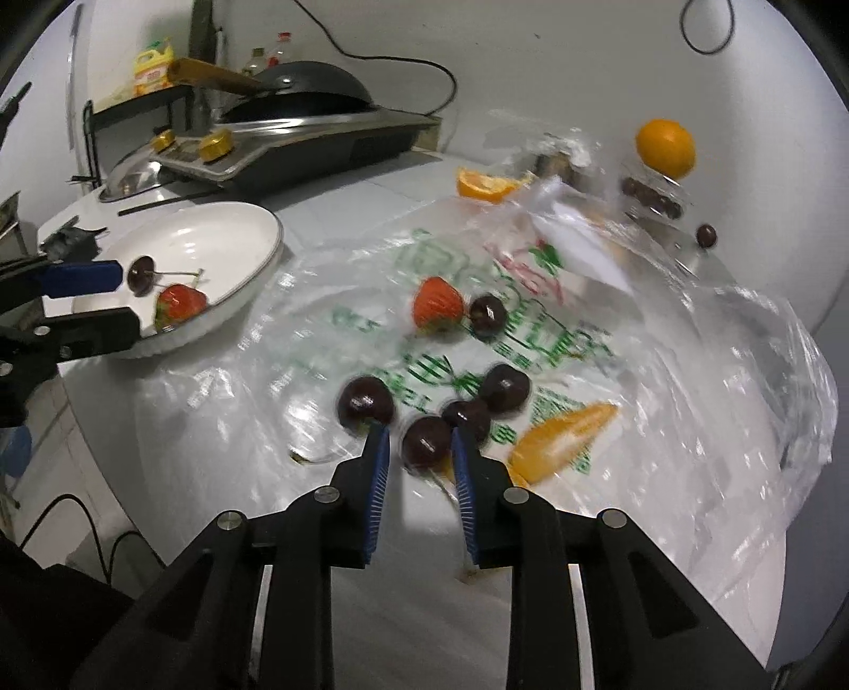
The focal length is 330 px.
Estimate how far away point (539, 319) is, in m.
0.23
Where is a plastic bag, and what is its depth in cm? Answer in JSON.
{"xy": [664, 371], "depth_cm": 16.1}
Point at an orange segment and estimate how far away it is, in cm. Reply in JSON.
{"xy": [562, 433], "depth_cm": 14.2}
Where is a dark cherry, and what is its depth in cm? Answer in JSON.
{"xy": [426, 441], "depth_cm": 13.5}
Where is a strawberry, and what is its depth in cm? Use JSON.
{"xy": [436, 305], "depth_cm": 18.8}
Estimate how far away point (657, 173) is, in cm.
32.5
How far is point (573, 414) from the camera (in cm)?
15.1
